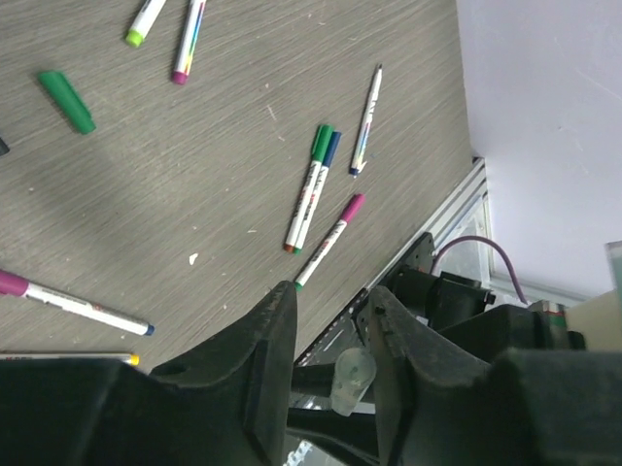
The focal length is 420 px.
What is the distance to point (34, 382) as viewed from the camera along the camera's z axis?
0.03m

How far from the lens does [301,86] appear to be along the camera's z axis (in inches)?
16.55

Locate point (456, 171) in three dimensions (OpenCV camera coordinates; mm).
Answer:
(244, -104, 691)

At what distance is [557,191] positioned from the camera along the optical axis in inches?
27.36

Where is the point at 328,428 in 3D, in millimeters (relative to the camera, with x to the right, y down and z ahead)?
(7, 78, 166)

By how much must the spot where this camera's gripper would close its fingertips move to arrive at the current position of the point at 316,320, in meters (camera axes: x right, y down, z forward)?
(0.000, 0.088, 0.362)

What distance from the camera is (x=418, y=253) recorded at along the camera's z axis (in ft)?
2.08

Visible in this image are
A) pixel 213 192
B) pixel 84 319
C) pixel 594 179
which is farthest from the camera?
pixel 594 179

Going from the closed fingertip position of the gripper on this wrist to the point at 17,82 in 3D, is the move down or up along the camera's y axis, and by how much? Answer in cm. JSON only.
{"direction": "up", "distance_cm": 11.0}

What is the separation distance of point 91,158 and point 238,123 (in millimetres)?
126

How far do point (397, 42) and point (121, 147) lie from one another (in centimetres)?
36.1

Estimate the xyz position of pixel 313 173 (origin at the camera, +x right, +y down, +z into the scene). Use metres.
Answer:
(0.003, -0.063, 0.444)

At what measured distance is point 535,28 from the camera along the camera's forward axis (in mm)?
564

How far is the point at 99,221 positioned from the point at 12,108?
0.09 m

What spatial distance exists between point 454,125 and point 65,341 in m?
0.59

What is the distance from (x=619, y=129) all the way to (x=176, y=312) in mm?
636

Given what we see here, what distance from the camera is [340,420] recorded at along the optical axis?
16.4cm

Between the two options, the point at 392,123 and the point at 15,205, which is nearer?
the point at 15,205

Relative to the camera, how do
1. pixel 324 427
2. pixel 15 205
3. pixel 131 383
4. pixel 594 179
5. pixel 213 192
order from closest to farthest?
pixel 131 383 < pixel 324 427 < pixel 15 205 < pixel 213 192 < pixel 594 179

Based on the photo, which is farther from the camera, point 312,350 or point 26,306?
point 312,350

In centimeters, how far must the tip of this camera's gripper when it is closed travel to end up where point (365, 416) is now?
5.6

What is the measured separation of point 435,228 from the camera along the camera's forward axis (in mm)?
676

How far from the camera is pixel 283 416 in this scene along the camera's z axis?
0.337ft

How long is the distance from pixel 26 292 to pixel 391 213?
42.4 cm

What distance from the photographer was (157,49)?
0.32 metres

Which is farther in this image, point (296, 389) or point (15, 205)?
point (15, 205)

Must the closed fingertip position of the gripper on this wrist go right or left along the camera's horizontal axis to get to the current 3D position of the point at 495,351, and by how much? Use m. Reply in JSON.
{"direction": "right", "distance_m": 0.056}
